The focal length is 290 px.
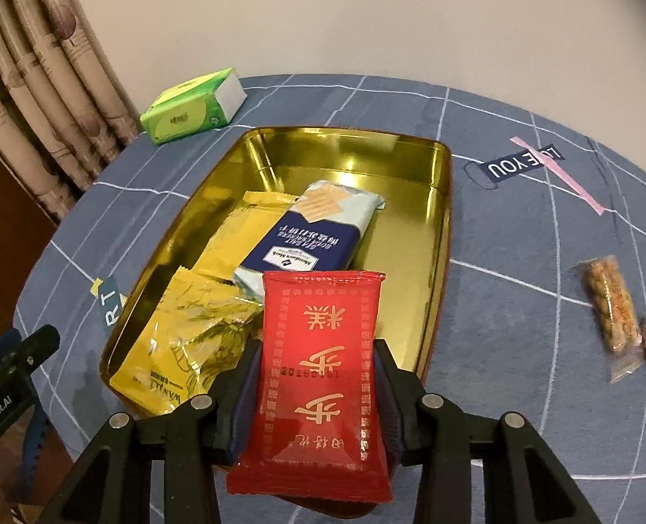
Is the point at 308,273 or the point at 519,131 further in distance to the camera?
the point at 519,131

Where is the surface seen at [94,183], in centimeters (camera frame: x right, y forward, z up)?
(-38.7, 36.3, 13.9)

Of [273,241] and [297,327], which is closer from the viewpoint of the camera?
[297,327]

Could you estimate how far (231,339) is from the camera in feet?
0.482

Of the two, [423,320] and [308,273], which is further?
[423,320]

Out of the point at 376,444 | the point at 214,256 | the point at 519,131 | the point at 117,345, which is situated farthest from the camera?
the point at 519,131

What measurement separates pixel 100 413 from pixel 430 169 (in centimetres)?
33.9

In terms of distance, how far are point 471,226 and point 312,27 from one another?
0.381 metres

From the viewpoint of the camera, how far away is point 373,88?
1.127ft

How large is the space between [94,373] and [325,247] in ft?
0.746

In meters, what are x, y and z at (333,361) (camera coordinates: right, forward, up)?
(0.004, 0.105, -0.038)

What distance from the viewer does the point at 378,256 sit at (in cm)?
19.9

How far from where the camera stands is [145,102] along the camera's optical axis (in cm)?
61.6

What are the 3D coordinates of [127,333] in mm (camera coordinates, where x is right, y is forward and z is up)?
(-127, 151, -45)

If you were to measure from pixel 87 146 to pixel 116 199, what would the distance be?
55.2 cm

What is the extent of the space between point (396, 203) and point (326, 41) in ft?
1.061

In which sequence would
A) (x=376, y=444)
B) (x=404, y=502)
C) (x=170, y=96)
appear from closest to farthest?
(x=376, y=444) → (x=404, y=502) → (x=170, y=96)

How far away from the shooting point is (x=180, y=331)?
0.447 feet

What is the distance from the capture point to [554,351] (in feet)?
0.460

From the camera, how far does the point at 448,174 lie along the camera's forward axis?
0.175 m

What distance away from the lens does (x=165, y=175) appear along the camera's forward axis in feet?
1.013

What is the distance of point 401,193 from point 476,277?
9.2 centimetres

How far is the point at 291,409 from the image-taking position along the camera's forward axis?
0.093m
